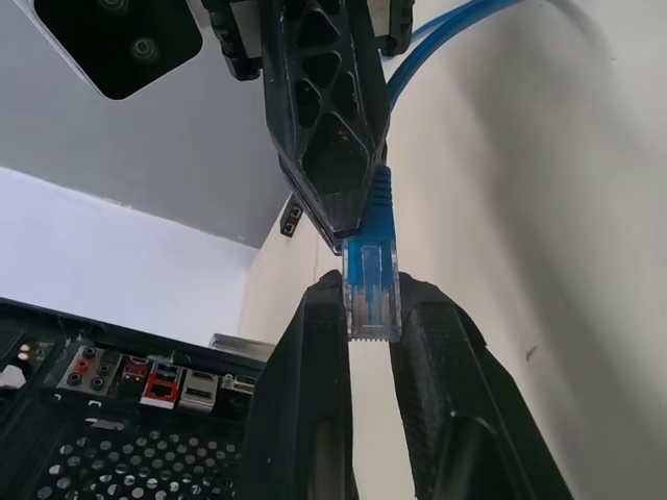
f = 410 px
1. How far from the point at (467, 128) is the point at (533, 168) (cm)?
around 7.0 centimeters
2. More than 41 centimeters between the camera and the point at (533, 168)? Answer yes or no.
no
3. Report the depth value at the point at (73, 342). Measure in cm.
around 24.4 centimeters
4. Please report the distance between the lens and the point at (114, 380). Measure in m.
around 0.235 meters
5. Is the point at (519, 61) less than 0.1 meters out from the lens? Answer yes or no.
no
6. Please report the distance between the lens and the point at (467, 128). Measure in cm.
around 24.7 centimeters
